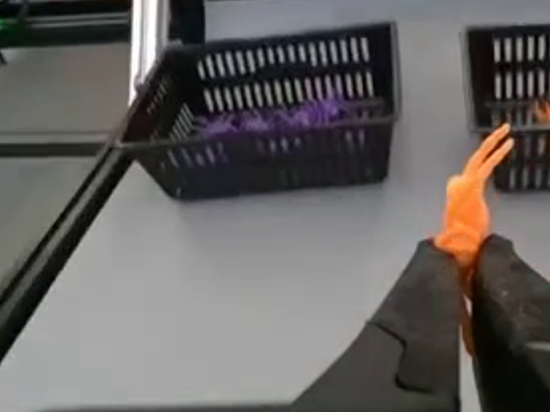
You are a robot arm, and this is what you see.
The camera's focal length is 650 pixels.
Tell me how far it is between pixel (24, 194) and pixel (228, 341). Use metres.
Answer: 1.673 metres
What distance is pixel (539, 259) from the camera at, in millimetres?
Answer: 298 millimetres
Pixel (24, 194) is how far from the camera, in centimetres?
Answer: 185.7 centimetres
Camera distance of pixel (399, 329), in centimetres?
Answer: 7.3 centimetres
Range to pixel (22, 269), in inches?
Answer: 15.0 inches
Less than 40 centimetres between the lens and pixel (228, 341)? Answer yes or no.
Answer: yes
